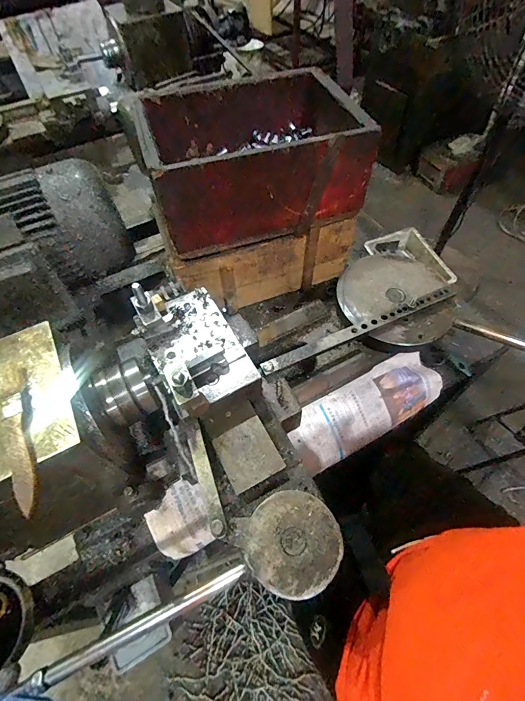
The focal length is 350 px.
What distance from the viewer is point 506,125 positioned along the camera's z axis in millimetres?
2147

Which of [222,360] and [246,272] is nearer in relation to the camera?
[222,360]

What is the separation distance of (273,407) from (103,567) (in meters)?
0.357

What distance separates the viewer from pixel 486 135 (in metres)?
2.145

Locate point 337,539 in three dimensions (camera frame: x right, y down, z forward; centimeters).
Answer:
(7.9, 19.9, 37.4)

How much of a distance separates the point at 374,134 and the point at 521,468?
128.9cm

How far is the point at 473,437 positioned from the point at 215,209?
1.292 metres

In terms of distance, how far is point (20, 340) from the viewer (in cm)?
37.3

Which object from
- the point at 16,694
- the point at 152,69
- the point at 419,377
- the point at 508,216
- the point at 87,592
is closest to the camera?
the point at 16,694

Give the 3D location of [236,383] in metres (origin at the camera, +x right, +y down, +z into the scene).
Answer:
(-0.032, 0.042, 0.444)

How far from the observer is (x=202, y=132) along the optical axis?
0.668 meters

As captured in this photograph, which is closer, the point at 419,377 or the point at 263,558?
the point at 263,558

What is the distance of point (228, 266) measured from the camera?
2.099ft

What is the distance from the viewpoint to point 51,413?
0.324 metres

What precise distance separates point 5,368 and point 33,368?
2.5cm

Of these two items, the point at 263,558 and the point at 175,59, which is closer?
the point at 263,558

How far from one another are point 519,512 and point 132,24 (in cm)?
186.1

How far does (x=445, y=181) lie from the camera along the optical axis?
2.159 meters

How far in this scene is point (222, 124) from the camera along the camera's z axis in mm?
676

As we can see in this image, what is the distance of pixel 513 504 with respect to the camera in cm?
121.2

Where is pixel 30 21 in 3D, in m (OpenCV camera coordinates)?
(-1.250, -1.772, 1.909)

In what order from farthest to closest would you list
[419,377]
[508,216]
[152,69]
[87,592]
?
1. [508,216]
2. [152,69]
3. [419,377]
4. [87,592]

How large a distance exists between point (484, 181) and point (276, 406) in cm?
227.0
